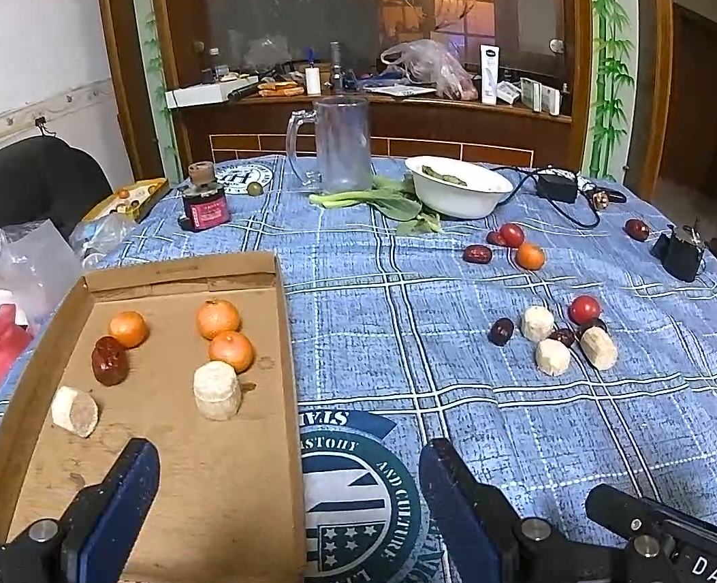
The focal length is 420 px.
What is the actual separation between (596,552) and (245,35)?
4.990 ft

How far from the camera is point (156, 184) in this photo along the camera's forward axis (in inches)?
49.60

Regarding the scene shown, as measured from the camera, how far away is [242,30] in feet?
3.89

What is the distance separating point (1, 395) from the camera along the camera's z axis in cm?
26.1

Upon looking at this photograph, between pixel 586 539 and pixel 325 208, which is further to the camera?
pixel 325 208

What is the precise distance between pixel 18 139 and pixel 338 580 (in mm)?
1560

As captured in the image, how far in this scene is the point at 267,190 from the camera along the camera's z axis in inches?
25.41

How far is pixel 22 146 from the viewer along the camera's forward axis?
3.043 feet

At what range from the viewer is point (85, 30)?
1.19 m

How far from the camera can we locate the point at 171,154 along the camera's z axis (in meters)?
1.47

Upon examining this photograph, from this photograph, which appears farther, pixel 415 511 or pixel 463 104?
pixel 463 104

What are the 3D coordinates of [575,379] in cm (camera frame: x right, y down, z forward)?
(18.2, 6.6, 30.7)

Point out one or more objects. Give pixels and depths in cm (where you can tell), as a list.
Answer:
- white bowl (459, 189): 50.2 cm
- small dark jar (205, 207): 50.9 cm
- glass jug (340, 144)
- black charger (555, 187): 63.8 cm
- dark red date (107, 359): 27.5 cm
- shallow cardboard tray (223, 526): 20.1 cm

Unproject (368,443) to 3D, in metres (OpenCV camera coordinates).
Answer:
(0.008, 0.098, 0.259)

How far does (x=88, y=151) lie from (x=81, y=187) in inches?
14.69

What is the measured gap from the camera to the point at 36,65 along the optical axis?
101.3 cm

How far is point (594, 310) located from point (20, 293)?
90.5cm

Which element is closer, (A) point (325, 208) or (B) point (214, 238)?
(B) point (214, 238)
